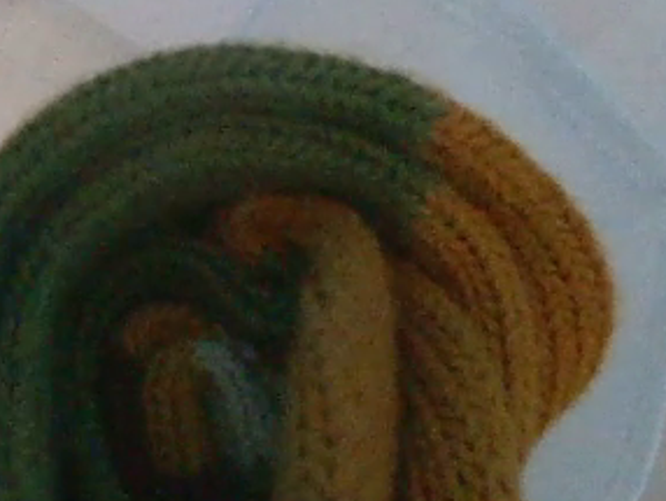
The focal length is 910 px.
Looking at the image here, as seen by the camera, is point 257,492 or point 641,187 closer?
point 257,492

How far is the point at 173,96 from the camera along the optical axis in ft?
0.20

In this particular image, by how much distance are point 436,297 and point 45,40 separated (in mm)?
168

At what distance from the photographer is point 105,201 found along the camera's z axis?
0.201 ft

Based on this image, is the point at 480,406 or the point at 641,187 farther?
the point at 641,187

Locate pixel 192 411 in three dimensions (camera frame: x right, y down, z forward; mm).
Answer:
(-10, 11, 65)

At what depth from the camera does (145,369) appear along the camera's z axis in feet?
0.22

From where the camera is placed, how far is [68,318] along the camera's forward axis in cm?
6.3

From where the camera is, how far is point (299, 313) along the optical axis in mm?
64

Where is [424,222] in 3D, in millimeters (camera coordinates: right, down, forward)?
(6, -2, 66)

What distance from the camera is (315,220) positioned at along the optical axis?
0.07 metres

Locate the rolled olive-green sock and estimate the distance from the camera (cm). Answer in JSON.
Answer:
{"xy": [231, 387], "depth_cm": 6.5}

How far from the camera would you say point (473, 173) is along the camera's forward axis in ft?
0.22

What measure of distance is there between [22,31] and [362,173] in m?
0.17

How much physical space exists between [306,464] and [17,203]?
2.5cm

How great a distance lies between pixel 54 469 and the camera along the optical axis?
5.9 centimetres
